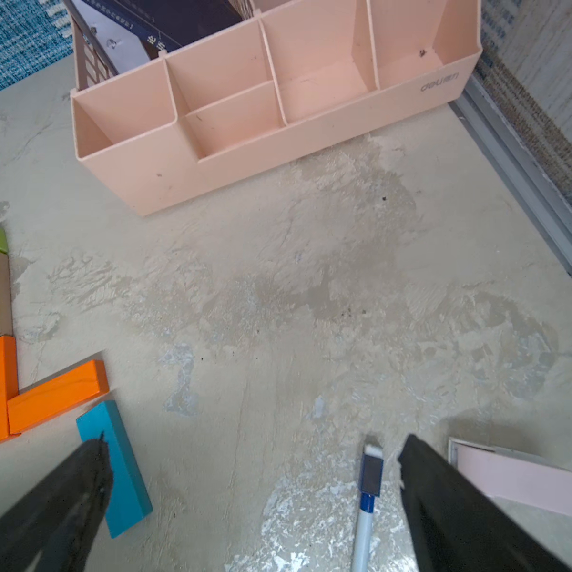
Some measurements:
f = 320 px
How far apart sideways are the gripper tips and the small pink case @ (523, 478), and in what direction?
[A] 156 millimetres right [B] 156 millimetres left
A
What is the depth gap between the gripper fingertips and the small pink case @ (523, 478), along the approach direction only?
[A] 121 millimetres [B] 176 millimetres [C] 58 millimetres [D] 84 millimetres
C
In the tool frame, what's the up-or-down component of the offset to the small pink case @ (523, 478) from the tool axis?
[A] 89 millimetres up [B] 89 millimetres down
B
